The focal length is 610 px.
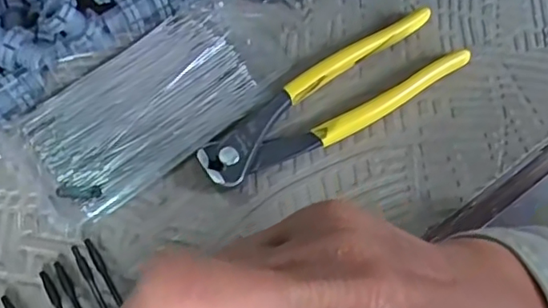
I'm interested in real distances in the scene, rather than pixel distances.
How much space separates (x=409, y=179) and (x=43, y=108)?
209mm

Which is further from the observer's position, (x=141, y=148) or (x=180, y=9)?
(x=180, y=9)

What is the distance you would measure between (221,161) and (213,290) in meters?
0.198

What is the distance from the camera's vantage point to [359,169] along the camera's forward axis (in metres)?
0.337

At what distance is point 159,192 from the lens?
0.331 m

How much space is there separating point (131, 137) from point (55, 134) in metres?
0.041

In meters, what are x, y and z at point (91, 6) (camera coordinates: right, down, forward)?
(-0.104, -0.084, 0.354)

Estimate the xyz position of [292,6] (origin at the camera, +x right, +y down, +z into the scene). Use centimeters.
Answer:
(1.2, -9.2, 38.4)

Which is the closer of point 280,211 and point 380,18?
point 280,211

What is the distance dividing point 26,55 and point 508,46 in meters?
0.277

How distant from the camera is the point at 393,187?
13.11 inches

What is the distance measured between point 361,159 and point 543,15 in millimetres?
154

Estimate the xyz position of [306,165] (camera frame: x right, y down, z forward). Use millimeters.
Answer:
(18, 6, 338)

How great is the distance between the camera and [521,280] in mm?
192

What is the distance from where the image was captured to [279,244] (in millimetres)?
168

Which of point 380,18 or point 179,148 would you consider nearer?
point 179,148

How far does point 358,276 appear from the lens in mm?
140

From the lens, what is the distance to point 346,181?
33.3 centimetres

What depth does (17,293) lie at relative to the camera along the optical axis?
308 mm

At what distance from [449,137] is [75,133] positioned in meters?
0.210

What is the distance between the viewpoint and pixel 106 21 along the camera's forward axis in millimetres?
360
